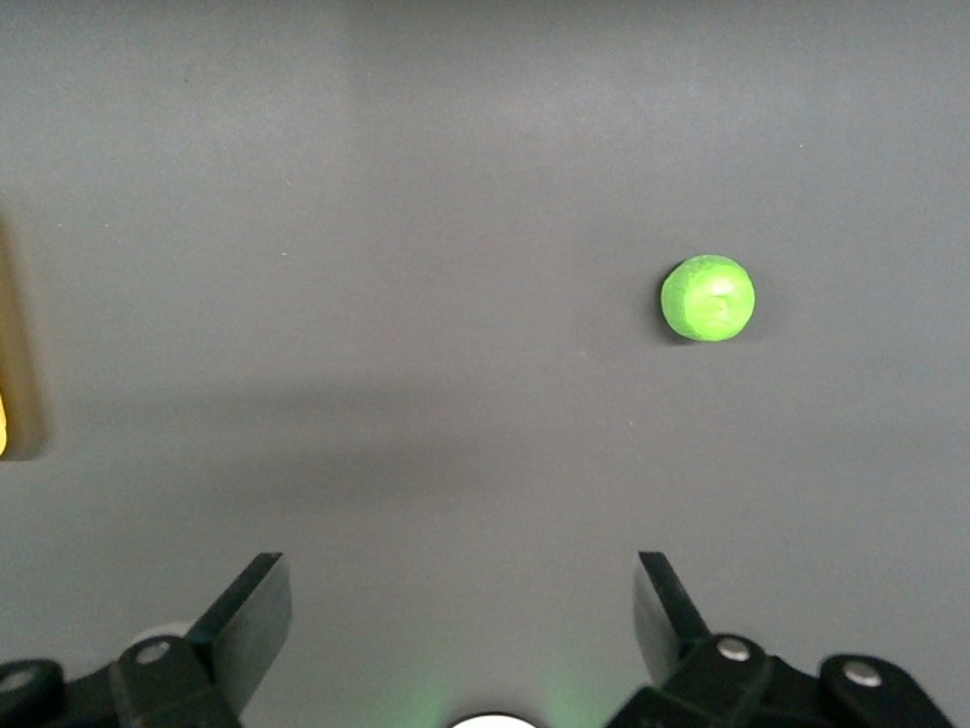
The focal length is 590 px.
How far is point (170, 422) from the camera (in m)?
0.58
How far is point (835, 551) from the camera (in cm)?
60.6
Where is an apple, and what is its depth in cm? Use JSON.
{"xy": [708, 298], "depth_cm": 47.0}
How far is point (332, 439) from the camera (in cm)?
58.1
